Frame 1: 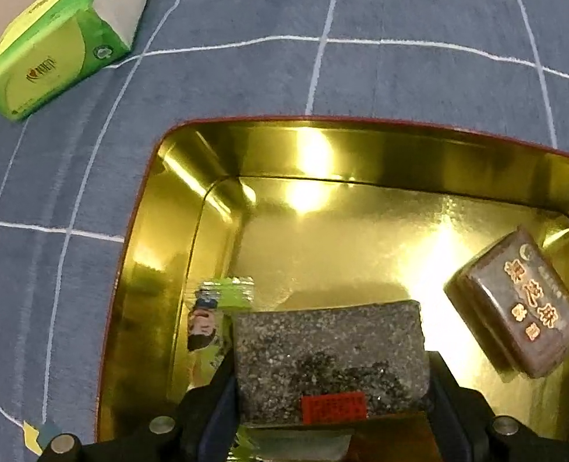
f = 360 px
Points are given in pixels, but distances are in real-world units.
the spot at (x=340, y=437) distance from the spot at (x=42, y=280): 18.6 centimeters
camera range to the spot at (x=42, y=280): 18.0 centimeters
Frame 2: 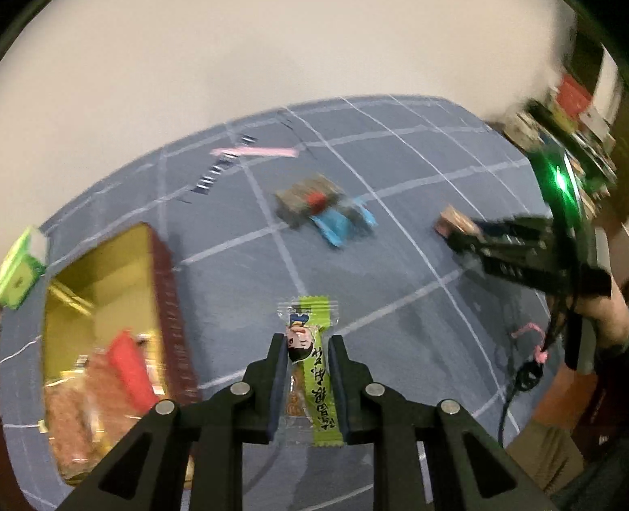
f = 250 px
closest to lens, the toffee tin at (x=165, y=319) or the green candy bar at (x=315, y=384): the green candy bar
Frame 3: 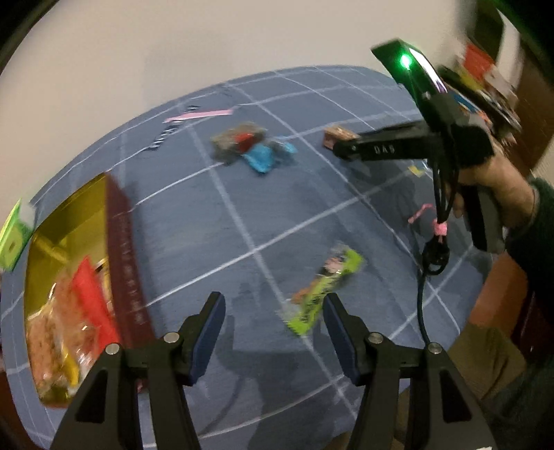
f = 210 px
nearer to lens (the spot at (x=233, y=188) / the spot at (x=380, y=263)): the spot at (x=380, y=263)
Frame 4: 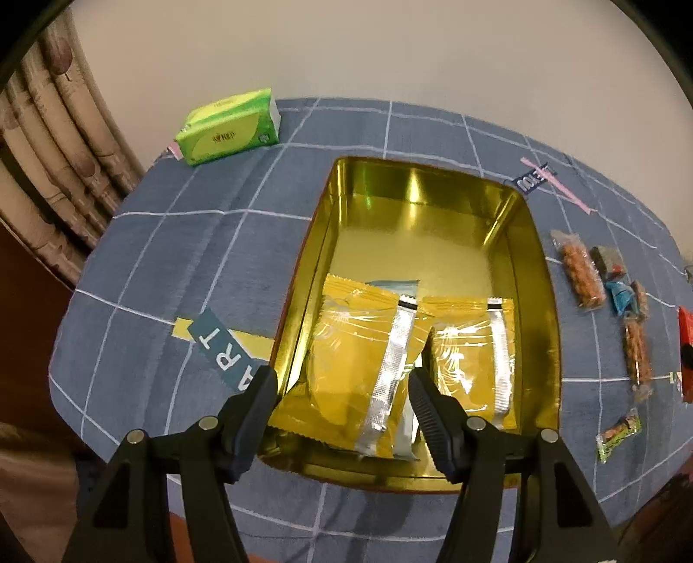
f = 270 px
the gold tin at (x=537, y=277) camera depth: 16.5 centimeters
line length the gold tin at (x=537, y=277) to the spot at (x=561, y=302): 7.1 centimeters
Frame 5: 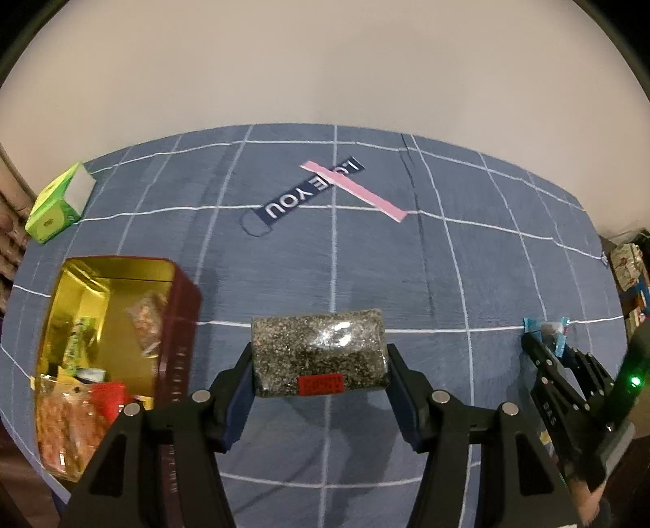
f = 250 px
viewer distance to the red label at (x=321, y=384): 9.6 centimeters
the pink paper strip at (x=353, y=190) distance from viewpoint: 25.9 centimeters
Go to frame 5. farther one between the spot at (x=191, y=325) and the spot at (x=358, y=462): the spot at (x=191, y=325)
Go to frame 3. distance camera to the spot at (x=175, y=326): 15.3 centimeters
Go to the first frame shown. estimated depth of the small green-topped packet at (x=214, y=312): 13.5 centimeters
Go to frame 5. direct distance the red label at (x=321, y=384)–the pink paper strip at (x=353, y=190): 21.8 centimeters
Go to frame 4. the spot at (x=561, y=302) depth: 19.4 centimeters
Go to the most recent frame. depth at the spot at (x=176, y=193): 25.7 centimeters
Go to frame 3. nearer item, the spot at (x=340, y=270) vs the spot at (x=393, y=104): the spot at (x=340, y=270)
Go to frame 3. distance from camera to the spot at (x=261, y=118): 28.9 centimeters
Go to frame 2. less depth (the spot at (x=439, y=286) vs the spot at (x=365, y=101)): the spot at (x=439, y=286)
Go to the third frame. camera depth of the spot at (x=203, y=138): 27.1 centimeters
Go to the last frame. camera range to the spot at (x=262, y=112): 30.5 centimeters
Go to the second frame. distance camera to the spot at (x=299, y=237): 24.9 centimeters
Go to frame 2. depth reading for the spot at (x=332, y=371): 9.6 centimeters
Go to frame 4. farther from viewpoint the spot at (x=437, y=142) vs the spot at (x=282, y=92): the spot at (x=282, y=92)
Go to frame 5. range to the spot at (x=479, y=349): 18.9 centimeters
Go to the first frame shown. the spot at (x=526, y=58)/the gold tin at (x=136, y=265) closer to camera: the gold tin at (x=136, y=265)
